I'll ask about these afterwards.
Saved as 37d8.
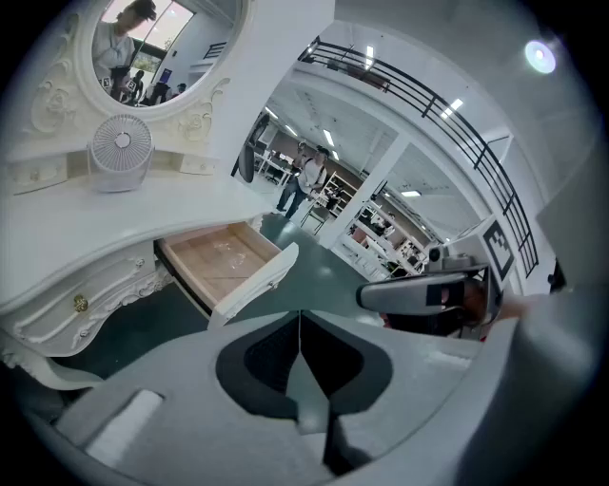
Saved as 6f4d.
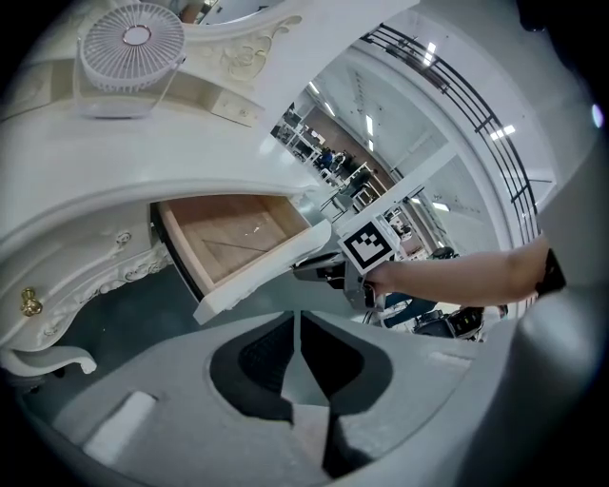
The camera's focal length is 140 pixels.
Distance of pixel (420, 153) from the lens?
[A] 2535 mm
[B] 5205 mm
[A]
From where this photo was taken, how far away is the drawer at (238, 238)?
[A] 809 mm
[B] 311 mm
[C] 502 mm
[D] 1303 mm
[B]
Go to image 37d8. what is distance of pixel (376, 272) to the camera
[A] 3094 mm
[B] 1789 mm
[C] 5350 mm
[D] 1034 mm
[A]
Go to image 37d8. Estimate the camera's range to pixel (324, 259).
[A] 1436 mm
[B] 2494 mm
[B]
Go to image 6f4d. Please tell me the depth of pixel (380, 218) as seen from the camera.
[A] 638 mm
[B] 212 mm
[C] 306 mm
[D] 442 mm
[B]
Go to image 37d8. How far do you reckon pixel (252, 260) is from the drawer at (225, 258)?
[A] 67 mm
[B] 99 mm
[B]
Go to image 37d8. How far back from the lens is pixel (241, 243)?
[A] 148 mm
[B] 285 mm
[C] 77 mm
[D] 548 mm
[D]
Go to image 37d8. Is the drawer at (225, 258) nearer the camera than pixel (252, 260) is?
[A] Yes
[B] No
[A]
